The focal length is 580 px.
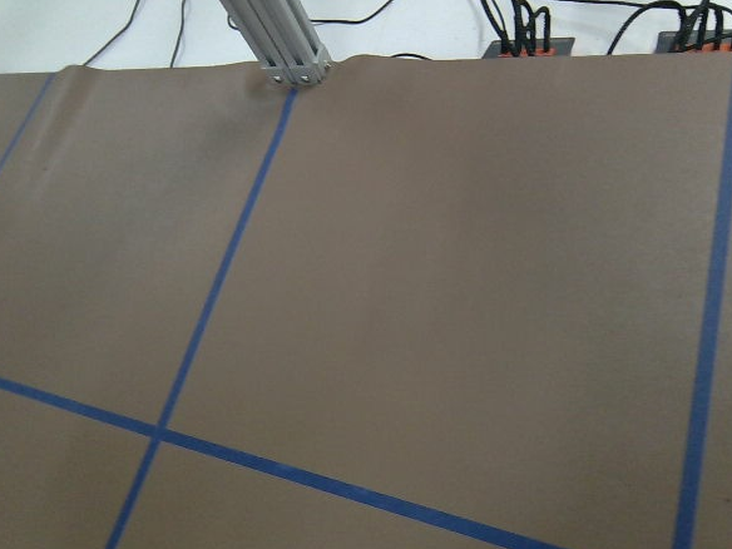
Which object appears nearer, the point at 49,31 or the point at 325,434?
the point at 325,434

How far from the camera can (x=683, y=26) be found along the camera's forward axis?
53.3 centimetres

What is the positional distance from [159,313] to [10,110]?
45.0cm

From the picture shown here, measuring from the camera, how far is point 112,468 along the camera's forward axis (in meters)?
0.489

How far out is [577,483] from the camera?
370mm

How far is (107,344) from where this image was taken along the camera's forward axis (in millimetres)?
549

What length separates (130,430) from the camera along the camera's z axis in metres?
0.499

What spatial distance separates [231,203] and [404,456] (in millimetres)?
302

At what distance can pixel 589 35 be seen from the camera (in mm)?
624

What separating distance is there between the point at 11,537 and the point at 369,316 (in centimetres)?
36.3

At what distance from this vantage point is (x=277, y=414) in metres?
0.460

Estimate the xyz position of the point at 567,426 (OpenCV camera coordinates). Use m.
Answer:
(0.135, 0.102, 0.386)

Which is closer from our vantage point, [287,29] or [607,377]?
[607,377]

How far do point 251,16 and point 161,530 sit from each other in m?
0.451

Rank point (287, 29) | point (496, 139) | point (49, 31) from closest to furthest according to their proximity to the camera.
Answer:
point (496, 139) → point (287, 29) → point (49, 31)

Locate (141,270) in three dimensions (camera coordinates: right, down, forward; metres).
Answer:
(-0.223, -0.004, 0.575)

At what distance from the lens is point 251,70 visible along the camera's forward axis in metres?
0.645

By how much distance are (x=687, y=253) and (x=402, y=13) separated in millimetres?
511

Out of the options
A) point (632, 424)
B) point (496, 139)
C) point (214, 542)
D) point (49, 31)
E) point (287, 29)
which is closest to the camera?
point (632, 424)

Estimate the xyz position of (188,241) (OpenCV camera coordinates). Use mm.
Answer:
(-175, -33, 570)

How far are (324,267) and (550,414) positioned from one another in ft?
0.726

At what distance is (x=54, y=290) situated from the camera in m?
0.604

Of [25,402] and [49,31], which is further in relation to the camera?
[49,31]
